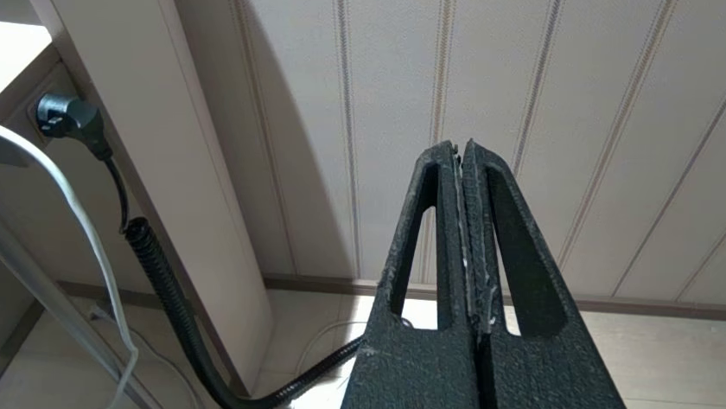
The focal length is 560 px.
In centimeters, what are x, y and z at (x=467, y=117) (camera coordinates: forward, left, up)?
(74.0, -14.0, 11.8)

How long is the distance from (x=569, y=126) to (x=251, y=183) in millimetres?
506

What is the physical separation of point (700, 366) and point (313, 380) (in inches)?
29.64

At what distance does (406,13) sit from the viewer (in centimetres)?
62.8

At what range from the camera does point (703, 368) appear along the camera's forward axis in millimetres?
1046

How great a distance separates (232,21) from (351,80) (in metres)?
0.16

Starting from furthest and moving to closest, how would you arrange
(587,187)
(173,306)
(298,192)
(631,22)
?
(298,192) → (587,187) → (173,306) → (631,22)

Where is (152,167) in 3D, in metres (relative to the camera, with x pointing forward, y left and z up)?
(0.614, 0.223, 0.040)

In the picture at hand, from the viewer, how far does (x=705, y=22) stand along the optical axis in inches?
22.43

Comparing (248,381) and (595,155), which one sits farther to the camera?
(248,381)

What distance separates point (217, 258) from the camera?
2.712 feet

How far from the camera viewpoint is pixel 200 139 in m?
0.74

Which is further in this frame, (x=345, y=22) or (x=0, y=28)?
(x=345, y=22)

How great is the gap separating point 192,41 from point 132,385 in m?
0.47

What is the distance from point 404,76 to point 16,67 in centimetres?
41.5

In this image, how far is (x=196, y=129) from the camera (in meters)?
0.72

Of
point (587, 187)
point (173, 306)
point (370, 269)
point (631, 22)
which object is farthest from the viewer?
point (370, 269)

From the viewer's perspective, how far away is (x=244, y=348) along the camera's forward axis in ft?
3.27

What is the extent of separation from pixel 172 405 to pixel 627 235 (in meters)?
0.88

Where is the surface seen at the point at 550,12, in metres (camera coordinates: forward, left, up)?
(0.596, -0.207, 0.213)

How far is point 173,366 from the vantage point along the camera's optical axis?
114.4cm

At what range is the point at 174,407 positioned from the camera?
1.09m
